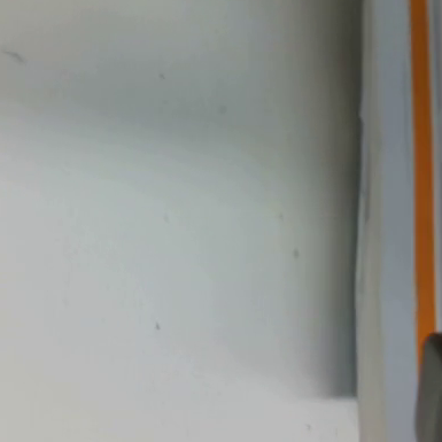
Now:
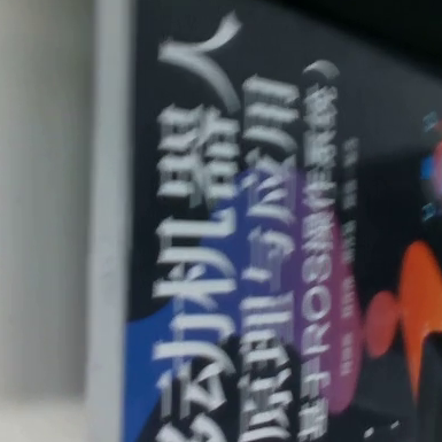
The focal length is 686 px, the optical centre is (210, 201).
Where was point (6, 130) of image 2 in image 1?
out of view
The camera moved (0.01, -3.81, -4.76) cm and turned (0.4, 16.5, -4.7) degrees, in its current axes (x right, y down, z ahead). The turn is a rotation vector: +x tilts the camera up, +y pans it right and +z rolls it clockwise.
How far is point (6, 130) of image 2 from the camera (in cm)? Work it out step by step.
Match in image 1: out of view, so can't triangulate
Estimated depth ~ 23.8 cm
